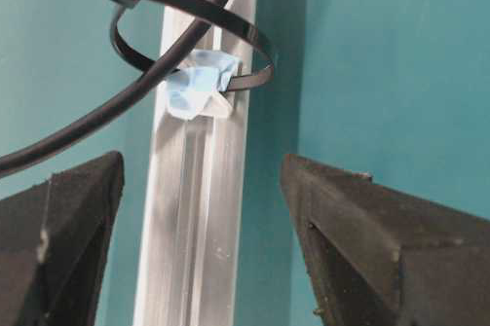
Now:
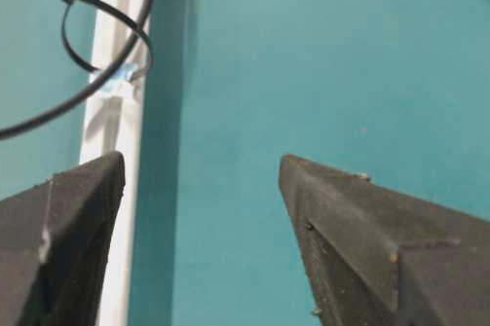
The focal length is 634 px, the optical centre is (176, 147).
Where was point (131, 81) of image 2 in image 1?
[228, 93]
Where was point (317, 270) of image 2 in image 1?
on the gripper
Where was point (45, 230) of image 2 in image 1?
on the gripper
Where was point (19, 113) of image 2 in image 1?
[42, 117]
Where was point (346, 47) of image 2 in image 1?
out of view
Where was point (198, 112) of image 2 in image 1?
[329, 118]
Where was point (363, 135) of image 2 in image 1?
out of view
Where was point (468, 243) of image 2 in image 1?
on the gripper
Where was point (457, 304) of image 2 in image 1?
on the gripper
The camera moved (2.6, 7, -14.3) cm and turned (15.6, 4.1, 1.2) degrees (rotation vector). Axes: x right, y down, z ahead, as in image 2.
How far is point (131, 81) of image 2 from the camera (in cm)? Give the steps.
Same point in image 1: (228, 93)
Lens distortion: small
With the camera's turn undone = (228, 93) rotated by (-15.6, -4.1, -1.2) degrees = (183, 266)
Parallax in y = 266 - 81 = 185 px
Pixels from centre = 266 - 147 = 119 px
Depth = (focal length * move down - pixels from centre * move ahead) / parallax = (634 * 7 - 119 * (-14.3)) / 185 = (4438 - (-1701.7)) / 185 = 6139.7 / 185 = 33.2 cm
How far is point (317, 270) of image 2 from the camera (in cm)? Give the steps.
Same point in image 1: it moves with the camera, so can't triangulate
Estimated depth ≈ 13.0 cm
